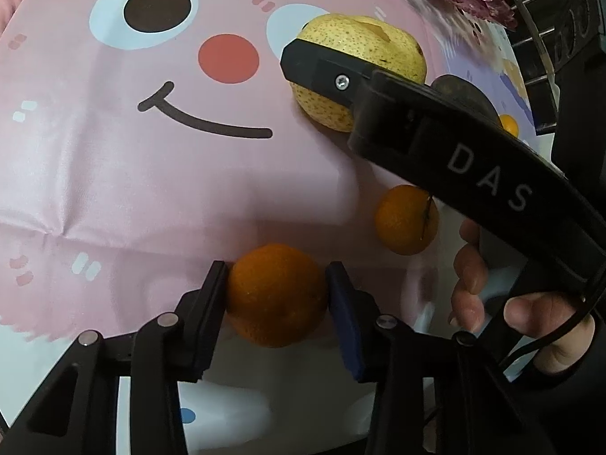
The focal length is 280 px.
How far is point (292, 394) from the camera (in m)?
0.131
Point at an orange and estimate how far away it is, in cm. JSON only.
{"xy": [275, 284], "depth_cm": 10.0}
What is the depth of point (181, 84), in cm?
12.4
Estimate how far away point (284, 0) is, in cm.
14.7
